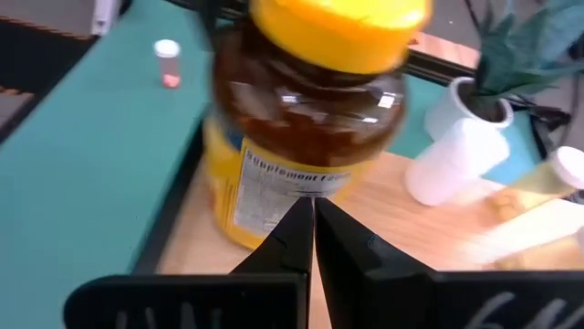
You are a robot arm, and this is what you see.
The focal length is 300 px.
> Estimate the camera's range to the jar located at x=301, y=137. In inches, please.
Depth: 4.2 in.
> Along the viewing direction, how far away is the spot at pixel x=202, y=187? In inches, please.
I'd say 7.0 in.
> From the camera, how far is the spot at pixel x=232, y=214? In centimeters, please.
Approximately 15.0 cm.
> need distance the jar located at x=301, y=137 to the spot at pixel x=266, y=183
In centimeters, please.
The distance is about 2.9 cm.
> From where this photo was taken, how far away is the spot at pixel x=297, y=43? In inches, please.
It's roughly 3.7 in from the lens.
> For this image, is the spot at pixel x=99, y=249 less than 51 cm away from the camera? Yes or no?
Yes
